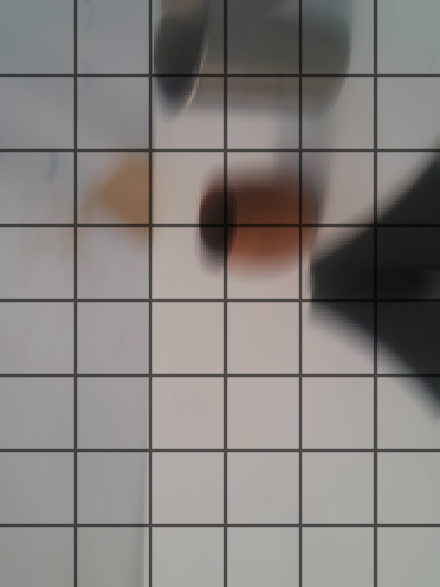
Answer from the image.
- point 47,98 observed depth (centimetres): 61
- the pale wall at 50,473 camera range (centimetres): 68
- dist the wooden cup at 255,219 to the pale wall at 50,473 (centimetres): 47
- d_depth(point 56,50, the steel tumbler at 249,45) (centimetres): 26
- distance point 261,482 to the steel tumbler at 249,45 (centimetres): 37
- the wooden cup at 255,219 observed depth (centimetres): 40
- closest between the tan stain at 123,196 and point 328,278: point 328,278
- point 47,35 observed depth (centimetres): 60
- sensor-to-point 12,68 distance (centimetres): 59
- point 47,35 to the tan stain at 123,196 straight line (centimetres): 20
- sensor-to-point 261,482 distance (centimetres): 50
